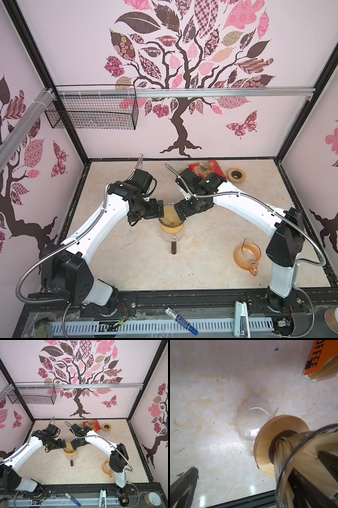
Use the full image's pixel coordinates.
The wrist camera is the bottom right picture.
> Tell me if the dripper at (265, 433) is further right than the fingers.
Yes.
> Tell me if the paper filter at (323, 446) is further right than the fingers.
Yes.
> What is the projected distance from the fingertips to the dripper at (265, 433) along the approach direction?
~5.0 centimeters.
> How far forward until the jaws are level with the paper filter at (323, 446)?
~3.0 centimeters.
